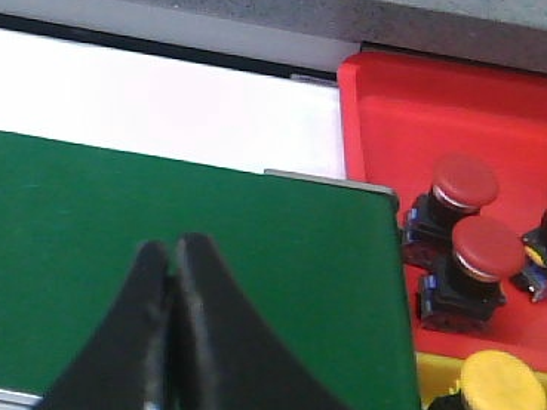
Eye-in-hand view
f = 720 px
> open gripper how much for the red button near (463, 179)? (Unit: mm)
35
